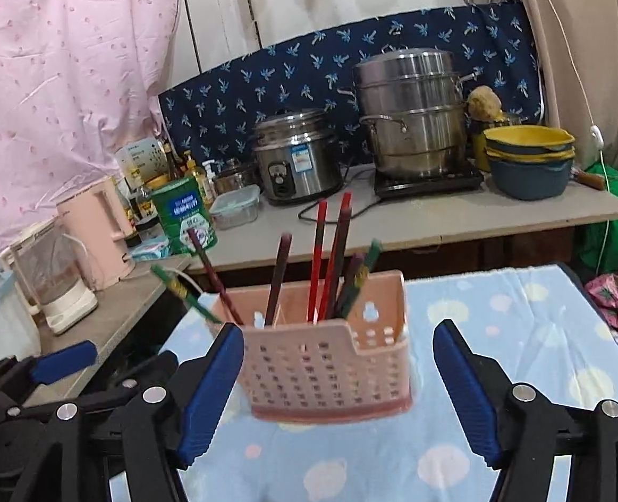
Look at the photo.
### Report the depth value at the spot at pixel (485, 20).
0.76 meters

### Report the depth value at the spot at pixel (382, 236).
0.64 meters

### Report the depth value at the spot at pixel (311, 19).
1.01 meters

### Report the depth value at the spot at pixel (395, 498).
0.22 meters

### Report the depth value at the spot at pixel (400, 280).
0.29 meters

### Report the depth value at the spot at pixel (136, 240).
1.00 meters

